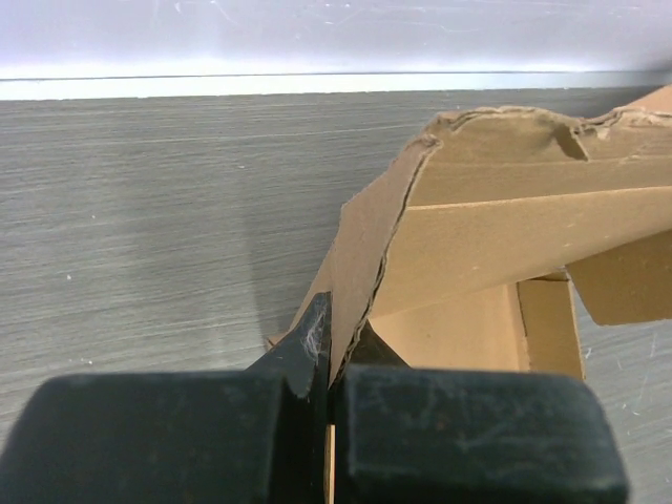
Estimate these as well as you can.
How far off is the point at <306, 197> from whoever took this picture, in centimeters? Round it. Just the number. 39
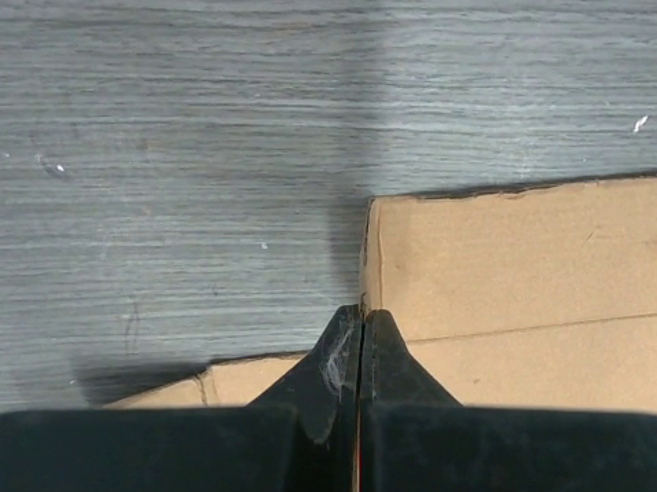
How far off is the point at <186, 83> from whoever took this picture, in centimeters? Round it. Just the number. 16
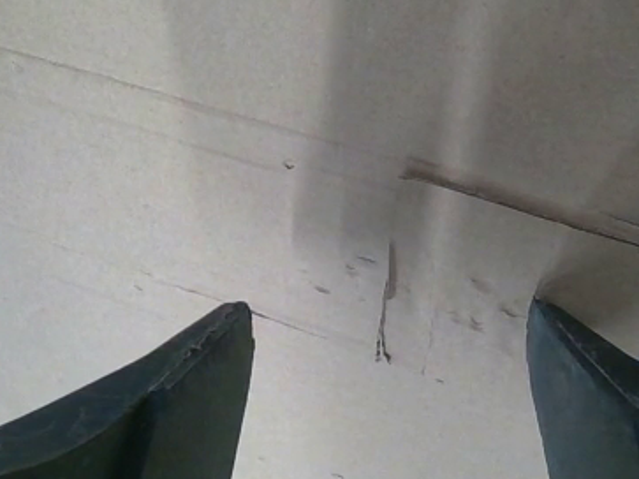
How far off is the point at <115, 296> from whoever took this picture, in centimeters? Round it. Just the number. 22
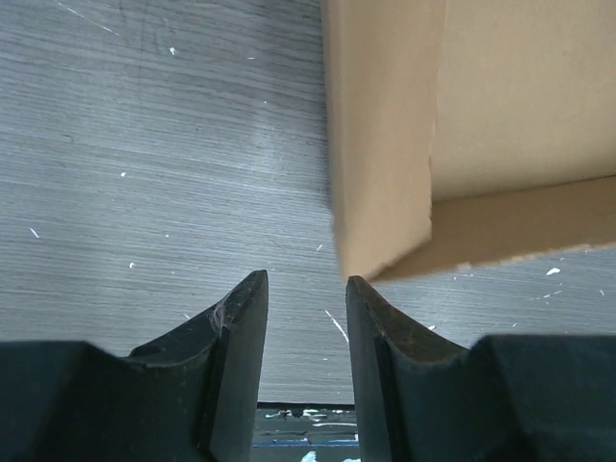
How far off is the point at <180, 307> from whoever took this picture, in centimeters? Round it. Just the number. 27
